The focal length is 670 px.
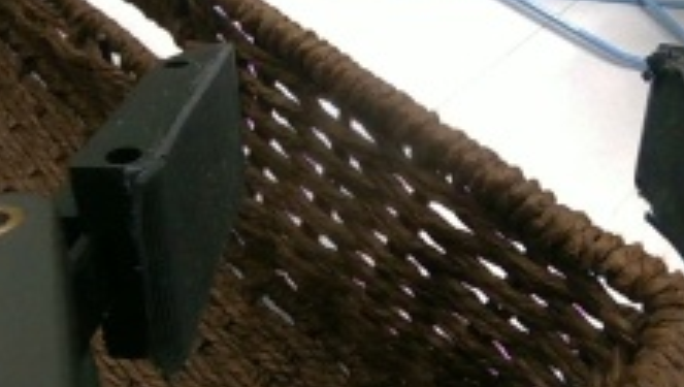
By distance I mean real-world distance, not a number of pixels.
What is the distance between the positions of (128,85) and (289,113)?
81 millimetres

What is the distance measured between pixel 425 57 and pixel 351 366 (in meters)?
0.17

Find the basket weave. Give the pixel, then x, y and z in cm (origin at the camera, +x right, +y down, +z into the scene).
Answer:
[394, 199], at (1.3, 0.1, 16.4)

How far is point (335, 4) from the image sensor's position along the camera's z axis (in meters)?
0.35

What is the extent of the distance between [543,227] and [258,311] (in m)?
0.13

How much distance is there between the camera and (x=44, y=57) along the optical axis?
0.29 metres

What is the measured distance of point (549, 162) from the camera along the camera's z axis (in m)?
0.30

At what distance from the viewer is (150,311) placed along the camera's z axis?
0.08 meters

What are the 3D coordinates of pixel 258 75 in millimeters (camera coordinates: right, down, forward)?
(-22, -32, 183)

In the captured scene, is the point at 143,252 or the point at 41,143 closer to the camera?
the point at 143,252

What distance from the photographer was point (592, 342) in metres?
0.14

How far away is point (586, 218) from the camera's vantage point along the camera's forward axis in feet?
0.42

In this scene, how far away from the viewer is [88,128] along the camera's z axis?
0.939 feet

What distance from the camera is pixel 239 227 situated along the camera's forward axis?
23.1 cm

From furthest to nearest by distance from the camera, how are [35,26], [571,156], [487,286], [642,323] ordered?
[571,156] → [35,26] → [487,286] → [642,323]

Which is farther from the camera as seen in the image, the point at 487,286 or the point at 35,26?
the point at 35,26

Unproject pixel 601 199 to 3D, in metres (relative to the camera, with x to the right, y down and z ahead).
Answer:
(0.114, 0.003, 0.286)

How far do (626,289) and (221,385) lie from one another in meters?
0.14
